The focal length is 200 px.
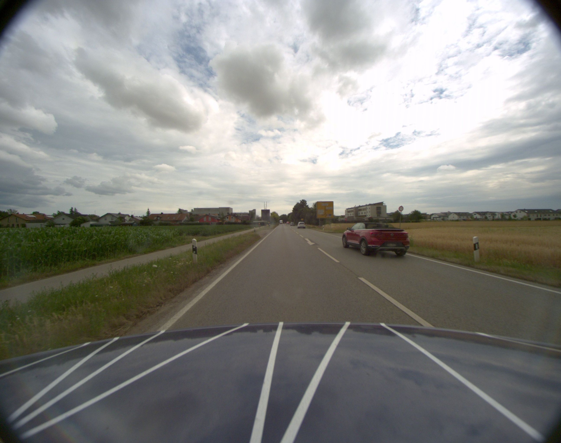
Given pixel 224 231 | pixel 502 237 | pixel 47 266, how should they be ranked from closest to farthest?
1. pixel 47 266
2. pixel 502 237
3. pixel 224 231

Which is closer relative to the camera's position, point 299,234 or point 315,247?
point 315,247

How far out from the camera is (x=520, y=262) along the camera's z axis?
266 inches

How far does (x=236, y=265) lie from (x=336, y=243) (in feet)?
30.3

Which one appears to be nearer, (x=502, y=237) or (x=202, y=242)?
(x=502, y=237)

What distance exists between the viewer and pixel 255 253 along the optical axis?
10.4 metres

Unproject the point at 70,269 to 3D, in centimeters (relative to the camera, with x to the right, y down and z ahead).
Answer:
(-809, 176, 754)

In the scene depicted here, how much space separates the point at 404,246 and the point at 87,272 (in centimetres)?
1186

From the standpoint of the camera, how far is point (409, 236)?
21.3ft

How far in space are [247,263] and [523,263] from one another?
953cm

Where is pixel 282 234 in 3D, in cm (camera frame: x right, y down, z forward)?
(11, 138, 2454)

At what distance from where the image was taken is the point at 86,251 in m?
9.30

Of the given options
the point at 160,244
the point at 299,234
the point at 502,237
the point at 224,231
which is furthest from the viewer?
the point at 224,231

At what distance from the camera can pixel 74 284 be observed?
20.5 ft

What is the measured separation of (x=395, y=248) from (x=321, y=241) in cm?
965

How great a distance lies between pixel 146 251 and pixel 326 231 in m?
23.9

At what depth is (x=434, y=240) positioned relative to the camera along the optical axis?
6.40m

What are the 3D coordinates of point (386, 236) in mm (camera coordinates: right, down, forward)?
(3708, 437, 6983)

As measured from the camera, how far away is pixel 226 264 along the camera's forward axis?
7.71m

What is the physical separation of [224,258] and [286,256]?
2.91m

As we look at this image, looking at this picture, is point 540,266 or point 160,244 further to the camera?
point 160,244

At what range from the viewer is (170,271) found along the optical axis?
5358mm

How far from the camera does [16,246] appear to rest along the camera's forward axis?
7.47 meters
